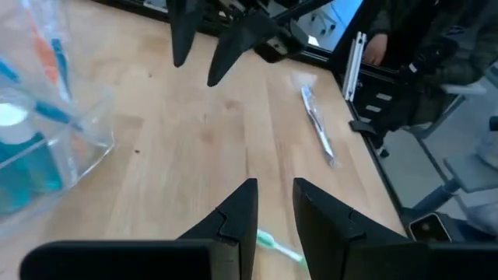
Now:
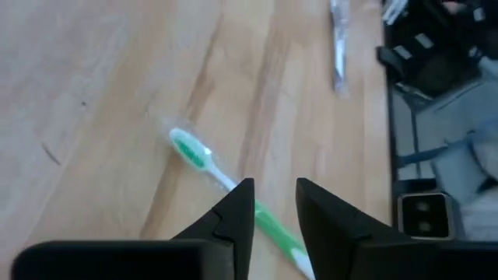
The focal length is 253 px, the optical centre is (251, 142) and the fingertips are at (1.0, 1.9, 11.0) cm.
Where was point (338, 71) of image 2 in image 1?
[329, 153]
